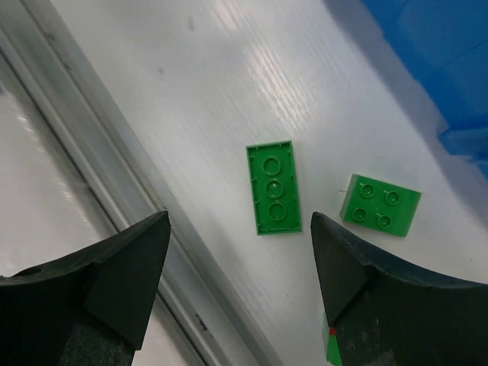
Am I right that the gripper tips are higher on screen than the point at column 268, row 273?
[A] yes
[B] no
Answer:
A
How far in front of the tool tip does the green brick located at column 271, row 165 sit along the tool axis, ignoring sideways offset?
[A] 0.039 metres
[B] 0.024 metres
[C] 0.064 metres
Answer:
C
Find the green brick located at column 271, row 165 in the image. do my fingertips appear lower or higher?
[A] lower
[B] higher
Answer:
A
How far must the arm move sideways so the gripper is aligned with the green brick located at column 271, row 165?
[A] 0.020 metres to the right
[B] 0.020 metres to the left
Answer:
A
